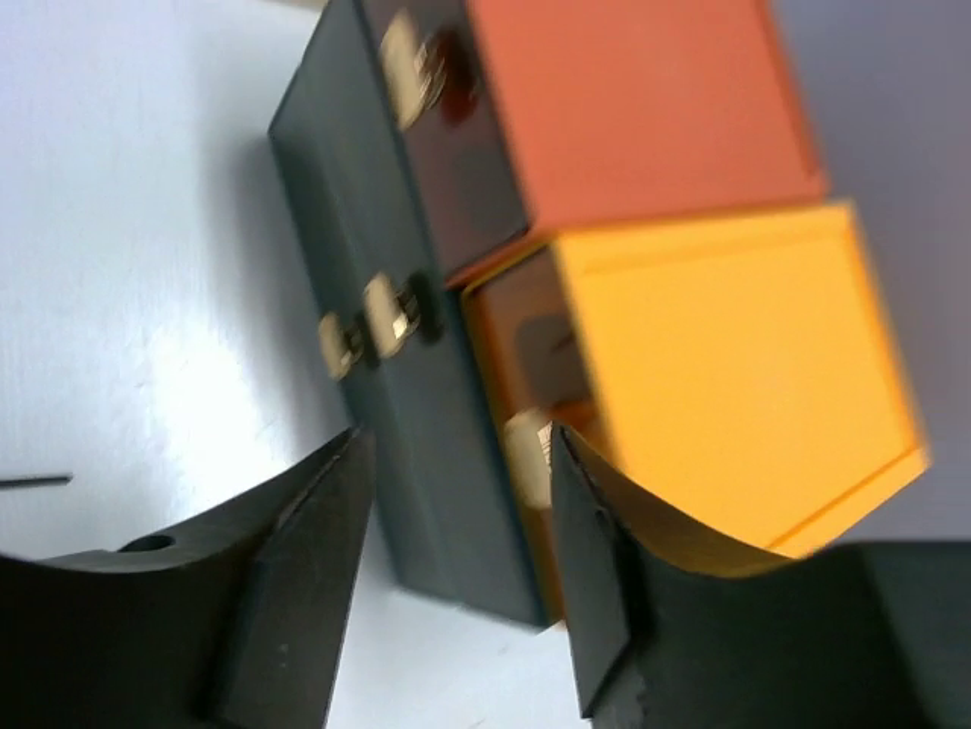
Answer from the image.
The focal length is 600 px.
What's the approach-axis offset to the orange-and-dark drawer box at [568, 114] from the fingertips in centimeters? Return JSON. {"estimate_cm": 14.8}
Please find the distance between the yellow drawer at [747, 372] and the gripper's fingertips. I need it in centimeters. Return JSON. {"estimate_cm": 17.2}
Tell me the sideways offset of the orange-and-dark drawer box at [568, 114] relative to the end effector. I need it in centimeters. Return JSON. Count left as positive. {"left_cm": -3.8}
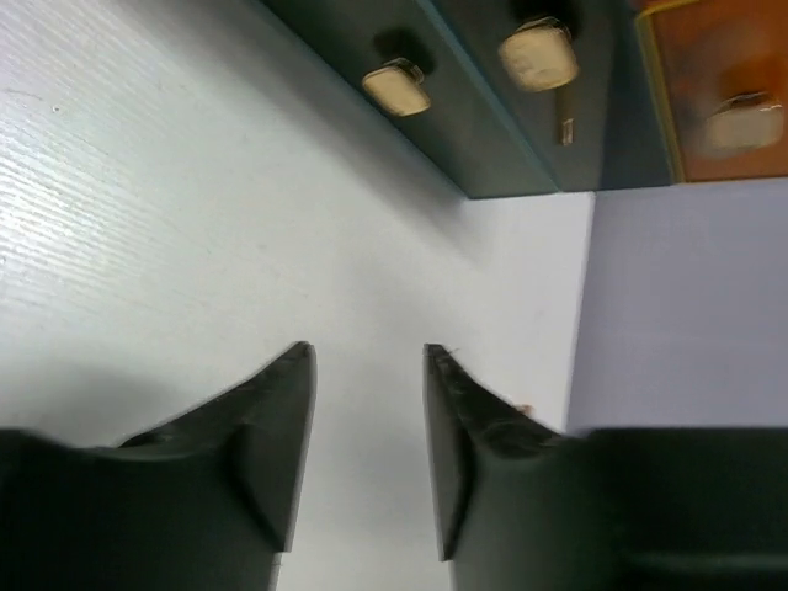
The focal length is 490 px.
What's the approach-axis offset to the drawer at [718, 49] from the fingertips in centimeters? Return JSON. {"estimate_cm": 13.7}
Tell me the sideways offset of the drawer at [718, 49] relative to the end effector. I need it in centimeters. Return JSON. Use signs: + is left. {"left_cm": -15.0}
